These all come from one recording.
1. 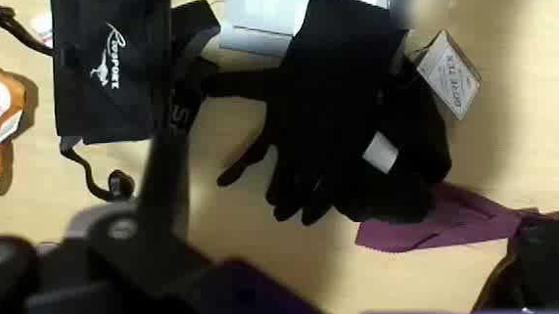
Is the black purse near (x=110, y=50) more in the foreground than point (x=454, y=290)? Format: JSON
{"estimate": true}

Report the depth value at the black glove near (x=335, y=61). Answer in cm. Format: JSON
{"estimate_cm": 59.2}

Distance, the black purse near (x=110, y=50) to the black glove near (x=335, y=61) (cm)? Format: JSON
{"estimate_cm": 19.3}

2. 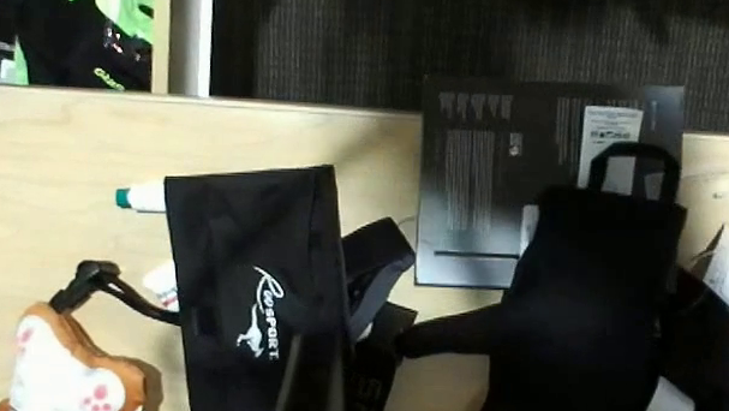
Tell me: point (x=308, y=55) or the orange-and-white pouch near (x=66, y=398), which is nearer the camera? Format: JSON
{"estimate": "orange-and-white pouch near (x=66, y=398)"}

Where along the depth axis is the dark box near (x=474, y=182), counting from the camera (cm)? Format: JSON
{"estimate_cm": 53.4}

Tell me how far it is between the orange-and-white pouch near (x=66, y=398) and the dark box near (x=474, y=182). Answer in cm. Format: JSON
{"estimate_cm": 27.7}

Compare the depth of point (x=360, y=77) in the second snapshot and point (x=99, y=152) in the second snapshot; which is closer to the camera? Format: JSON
{"estimate": "point (x=99, y=152) in the second snapshot"}

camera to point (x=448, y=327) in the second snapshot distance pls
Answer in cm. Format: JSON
{"estimate_cm": 54.7}

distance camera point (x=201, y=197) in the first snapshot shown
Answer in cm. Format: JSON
{"estimate_cm": 71.9}

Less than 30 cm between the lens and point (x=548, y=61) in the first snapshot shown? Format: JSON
{"estimate": false}

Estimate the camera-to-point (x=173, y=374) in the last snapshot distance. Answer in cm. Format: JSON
{"estimate_cm": 59.2}

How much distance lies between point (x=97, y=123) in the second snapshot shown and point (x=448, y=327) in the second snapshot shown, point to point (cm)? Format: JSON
{"estimate_cm": 25.1}

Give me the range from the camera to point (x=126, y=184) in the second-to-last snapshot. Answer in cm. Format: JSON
{"estimate_cm": 71.0}

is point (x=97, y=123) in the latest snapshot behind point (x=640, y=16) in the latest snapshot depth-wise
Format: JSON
{"estimate": false}

